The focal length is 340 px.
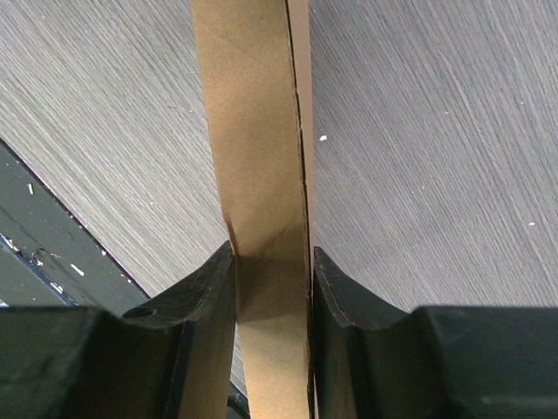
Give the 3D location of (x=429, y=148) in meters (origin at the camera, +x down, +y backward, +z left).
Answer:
(-0.042, -0.236, -0.104)

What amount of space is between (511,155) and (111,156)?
28.3cm

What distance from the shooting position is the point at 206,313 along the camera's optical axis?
7.3cm

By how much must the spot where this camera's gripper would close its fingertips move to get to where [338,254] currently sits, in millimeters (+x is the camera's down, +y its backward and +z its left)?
(18, -119, -49)

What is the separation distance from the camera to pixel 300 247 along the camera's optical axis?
0.370 feet

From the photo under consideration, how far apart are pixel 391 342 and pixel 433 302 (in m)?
0.27

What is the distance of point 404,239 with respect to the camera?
26.3 centimetres

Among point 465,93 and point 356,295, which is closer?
point 356,295

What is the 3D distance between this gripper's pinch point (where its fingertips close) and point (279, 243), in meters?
0.04

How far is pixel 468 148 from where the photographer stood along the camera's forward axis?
236mm

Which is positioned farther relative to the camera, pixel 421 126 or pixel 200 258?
pixel 200 258

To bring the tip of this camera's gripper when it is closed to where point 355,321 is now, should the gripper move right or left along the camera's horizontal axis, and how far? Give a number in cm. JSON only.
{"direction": "right", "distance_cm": 1.8}

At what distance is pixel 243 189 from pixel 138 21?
0.17 meters

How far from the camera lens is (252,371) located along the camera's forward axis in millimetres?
142

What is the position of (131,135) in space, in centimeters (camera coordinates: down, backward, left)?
(-5.1, -23.7, 10.4)

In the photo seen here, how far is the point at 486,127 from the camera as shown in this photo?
0.755 feet

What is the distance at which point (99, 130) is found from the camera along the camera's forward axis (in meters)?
0.23

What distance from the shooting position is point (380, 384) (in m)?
0.05

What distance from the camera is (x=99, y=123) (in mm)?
234

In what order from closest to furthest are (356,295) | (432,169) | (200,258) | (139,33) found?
(356,295)
(139,33)
(432,169)
(200,258)

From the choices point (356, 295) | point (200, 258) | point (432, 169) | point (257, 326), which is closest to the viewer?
point (356, 295)

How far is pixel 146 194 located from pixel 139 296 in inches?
3.67

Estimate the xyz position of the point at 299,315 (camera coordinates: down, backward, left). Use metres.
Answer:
(0.039, -0.125, -0.007)

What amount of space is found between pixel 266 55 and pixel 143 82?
16.6 cm

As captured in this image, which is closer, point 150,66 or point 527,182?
point 150,66

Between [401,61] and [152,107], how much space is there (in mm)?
166

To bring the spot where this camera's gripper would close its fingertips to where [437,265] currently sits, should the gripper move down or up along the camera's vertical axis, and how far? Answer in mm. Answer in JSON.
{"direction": "down", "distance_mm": 27}
